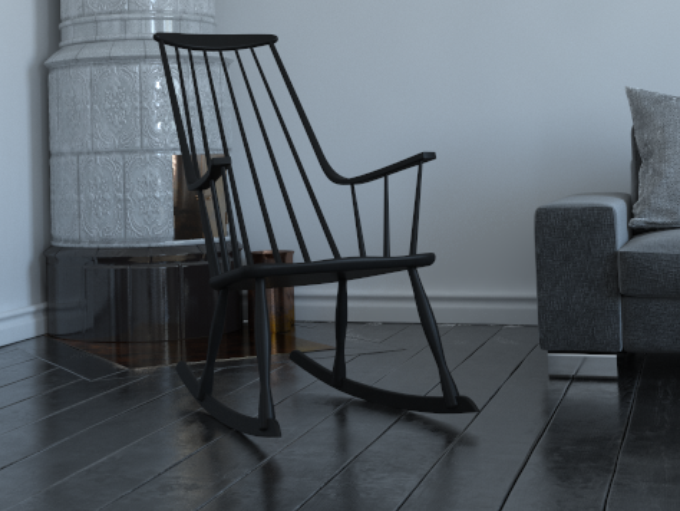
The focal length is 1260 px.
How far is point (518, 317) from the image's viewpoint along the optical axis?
15.8 feet

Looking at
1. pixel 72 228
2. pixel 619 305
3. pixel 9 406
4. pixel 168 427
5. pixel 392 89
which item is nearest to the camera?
pixel 168 427

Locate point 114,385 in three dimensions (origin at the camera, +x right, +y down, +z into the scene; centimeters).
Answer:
(-65, 37, 365)

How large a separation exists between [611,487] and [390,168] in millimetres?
1061

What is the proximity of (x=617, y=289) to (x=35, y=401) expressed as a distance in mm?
1621

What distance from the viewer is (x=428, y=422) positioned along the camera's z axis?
310cm

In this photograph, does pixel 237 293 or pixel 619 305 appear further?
pixel 237 293

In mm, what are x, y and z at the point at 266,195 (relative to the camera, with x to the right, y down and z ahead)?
(-296, -238, 5072)

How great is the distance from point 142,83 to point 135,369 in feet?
3.65

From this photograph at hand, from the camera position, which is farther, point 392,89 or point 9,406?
point 392,89

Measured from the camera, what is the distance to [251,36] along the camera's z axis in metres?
3.64

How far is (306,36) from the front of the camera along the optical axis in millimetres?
4974

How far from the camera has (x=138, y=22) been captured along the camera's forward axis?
4.52 meters

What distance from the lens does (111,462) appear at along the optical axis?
272cm

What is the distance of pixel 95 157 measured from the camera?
452cm

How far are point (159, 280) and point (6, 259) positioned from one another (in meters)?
0.57

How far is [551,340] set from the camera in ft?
12.0

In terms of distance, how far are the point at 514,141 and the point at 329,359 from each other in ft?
4.09

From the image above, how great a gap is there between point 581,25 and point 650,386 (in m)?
1.66

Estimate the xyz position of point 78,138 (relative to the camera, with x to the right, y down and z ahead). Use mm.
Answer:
(-955, -422, 4546)

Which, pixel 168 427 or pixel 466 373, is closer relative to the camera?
pixel 168 427

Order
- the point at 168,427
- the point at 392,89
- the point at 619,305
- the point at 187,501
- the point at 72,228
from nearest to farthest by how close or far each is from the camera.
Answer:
the point at 187,501
the point at 168,427
the point at 619,305
the point at 72,228
the point at 392,89

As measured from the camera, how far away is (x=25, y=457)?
278 cm
